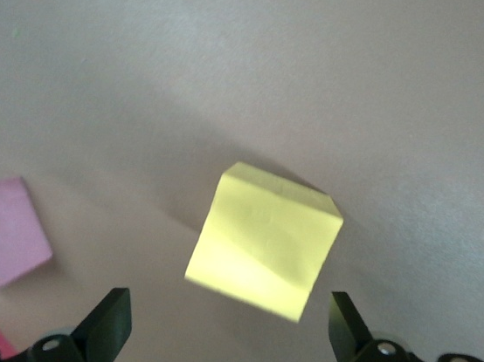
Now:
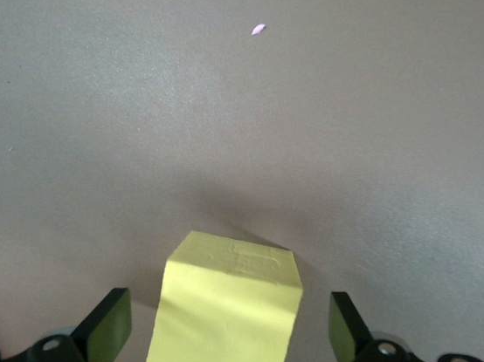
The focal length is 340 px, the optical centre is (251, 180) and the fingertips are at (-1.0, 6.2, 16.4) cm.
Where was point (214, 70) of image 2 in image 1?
[284, 10]
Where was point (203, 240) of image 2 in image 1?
[250, 169]
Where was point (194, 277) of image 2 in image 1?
[245, 193]
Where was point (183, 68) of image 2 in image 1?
[254, 3]
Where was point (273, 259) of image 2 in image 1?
[314, 197]
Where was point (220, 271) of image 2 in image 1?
[270, 191]
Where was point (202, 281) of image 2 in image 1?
[251, 197]
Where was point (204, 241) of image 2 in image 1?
[252, 170]
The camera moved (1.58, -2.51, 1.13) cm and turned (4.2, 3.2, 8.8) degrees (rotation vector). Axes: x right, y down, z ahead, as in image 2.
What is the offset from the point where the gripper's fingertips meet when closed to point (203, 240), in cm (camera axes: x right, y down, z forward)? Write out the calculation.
Same point in image 1: (250, 169)
Lens distortion: small
Corrected for the turn = (250, 169) rotated by (-4.2, -3.2, -8.8) degrees = (231, 196)
Parallax in y = 196 - 240 = -44 px
Pixels from centre = 196 - 180 = 16 px
Depth = (focal length · move down - pixels from centre · move ahead) / parallax = (340 · (-2.51) - 16 · 1.13) / (-44) = (-853.4 - 18.08) / (-44) = -871.48 / (-44) = 19.8 cm
Right of the camera = (x - centre x) · depth / focal length = (203 - 251) · 19.8 / 340 = -2.8 cm
Down from the camera = (y - centre y) · depth / focal length = (240 - 180) · 19.8 / 340 = 3.5 cm
From the fingertips = (right, down, depth) - fingertips = (-2.8, 3.5, 19.8) - (-1.0, 6.2, 16.4) = (-1.8, -2.7, 3.4) cm
If I closed now, would that point be between the fingertips? no
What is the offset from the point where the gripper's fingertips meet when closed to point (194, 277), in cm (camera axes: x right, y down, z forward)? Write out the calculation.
Same point in image 1: (245, 193)
Lens distortion: small
Corrected for the turn = (245, 193) rotated by (-4.2, -3.2, -8.8) degrees = (230, 220)
Parallax in y = 220 - 277 = -57 px
Pixels from centre = 220 - 180 = 40 px
Depth = (focal length · move down - pixels from centre · move ahead) / parallax = (340 · (-2.51) - 40 · 1.13) / (-57) = (-853.4 - 45.2) / (-57) = -898.6 / (-57) = 15.8 cm
Right of the camera = (x - centre x) · depth / focal length = (194 - 251) · 15.8 / 340 = -2.6 cm
Down from the camera = (y - centre y) · depth / focal length = (277 - 180) · 15.8 / 340 = 4.5 cm
From the fingertips = (right, down, depth) - fingertips = (-2.6, 4.5, 15.8) - (-1.0, 6.2, 16.4) = (-1.6, -1.7, -0.6) cm
If I closed now, would that point be between the fingertips? maybe
